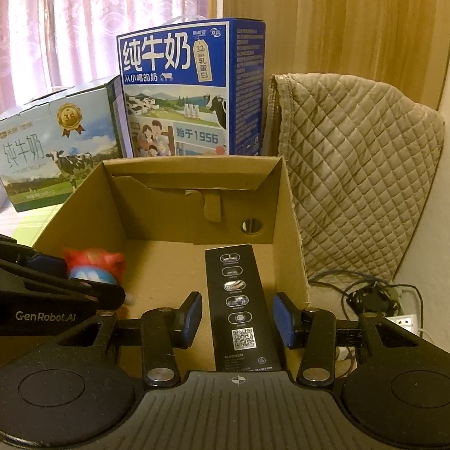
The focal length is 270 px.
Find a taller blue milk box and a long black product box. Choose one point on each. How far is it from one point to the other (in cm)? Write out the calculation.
Taller blue milk box: at (182, 93), depth ≈ 33.1 cm
Long black product box: at (239, 309), depth ≈ 19.6 cm
Offset in the image plane ≈ 26.8 cm
Depth offset = 33.1 - 19.6 = 13.5 cm
Total distance = sqrt(offset in the image plane^2 + depth offset^2) = sqrt(26.8^2 + 13.5^2) = 30.0 cm
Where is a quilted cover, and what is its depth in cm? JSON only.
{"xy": [356, 160], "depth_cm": 47.3}
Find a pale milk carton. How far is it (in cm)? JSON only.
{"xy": [51, 153], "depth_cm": 36.1}
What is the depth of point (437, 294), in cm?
50.3
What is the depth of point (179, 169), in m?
0.280
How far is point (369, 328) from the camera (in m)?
0.078
